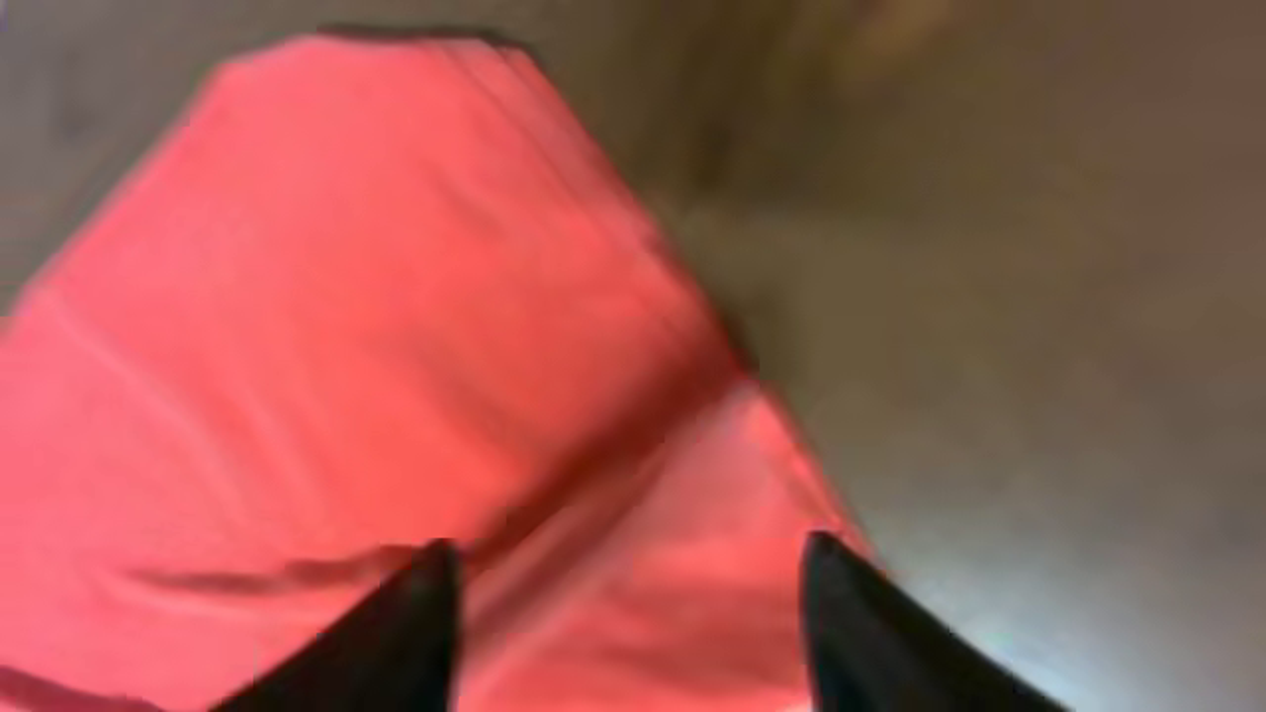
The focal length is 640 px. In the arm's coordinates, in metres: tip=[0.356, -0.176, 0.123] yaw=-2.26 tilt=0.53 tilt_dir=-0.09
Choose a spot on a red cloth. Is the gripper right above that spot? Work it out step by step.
Red cloth: pixel (366, 349)
Where the gripper would land: (748, 455)
Offset right in the image ≈ -0.159 m
Offset up in the image ≈ 0.036 m
Image right, in the arm's axes = (cos(yaw), sin(yaw)) = (cos(-2.26), sin(-2.26)) = (-0.636, -0.772)
Image up, in the arm's axes = (-sin(yaw), cos(yaw)) = (0.772, -0.636)
Move = offset right × image right + offset up × image up = -0.159 × (-0.636, -0.772) + 0.036 × (0.772, -0.636) = (0.129, 0.100) m
Target = tip + move = (0.356, -0.176) + (0.129, 0.100) = (0.485, -0.076) m
Distance to move = √(0.129² + 0.100²) = 0.163 m
Lined up (within 0.02 m)? 0.163 ≥ 0.02, so no
